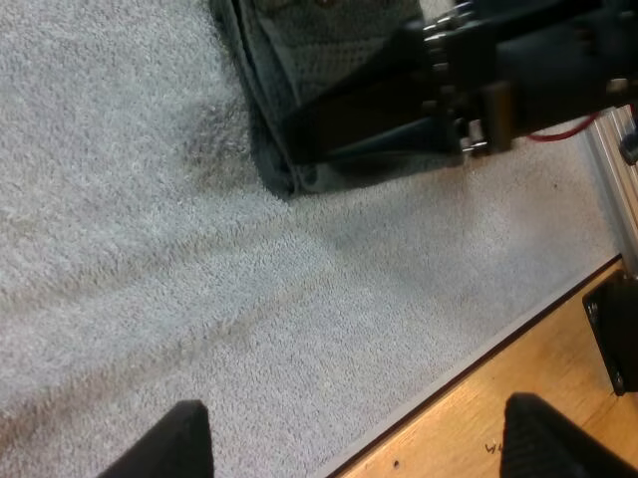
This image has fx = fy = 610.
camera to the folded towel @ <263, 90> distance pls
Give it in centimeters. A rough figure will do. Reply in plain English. Relative to the camera, the folded towel @ <263, 90> sits at a depth of 33 centimeters.
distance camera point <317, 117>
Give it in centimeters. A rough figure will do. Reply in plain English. The distance between the lens and point <317, 117> is 29 centimeters.
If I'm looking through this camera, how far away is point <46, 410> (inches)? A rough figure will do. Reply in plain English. From the lens, point <46, 410> is about 10 inches away.
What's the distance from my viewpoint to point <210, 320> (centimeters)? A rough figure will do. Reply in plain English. The range from the camera to point <210, 320> is 30 centimeters.
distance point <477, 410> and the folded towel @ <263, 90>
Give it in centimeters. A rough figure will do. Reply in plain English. The distance from point <477, 410> to the folded towel @ <263, 90> is 25 centimeters.
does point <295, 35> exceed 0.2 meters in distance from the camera yes
